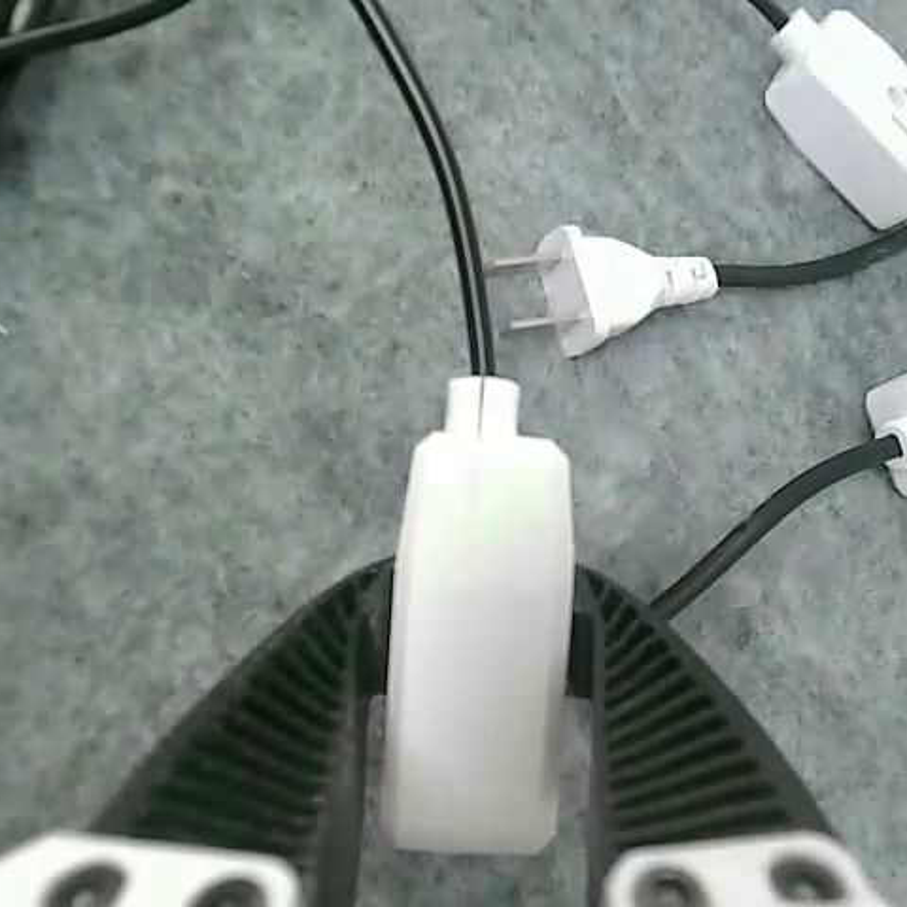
* **the white socket block at pixel x=479, y=492 width across:** 1.0 inches
* **foreground pick, the white socket block at pixel x=479, y=492 vs the loose plug at pixel x=588, y=288:** the white socket block
* **object length the white socket block at pixel x=479, y=492:** 2.6 inches
